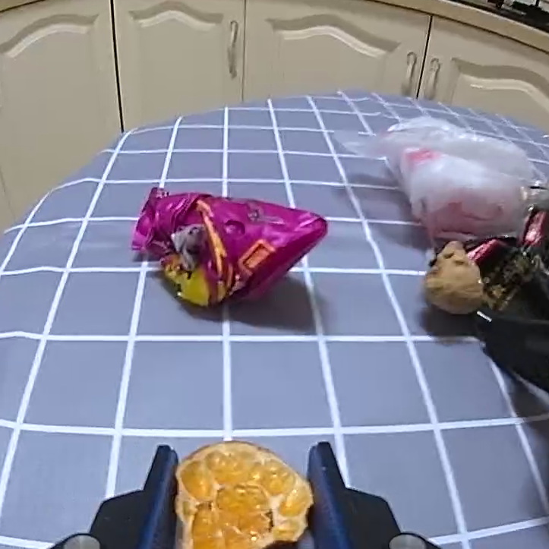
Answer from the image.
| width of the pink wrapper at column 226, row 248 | 3.9cm |
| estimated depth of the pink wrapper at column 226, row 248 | 15.9cm |
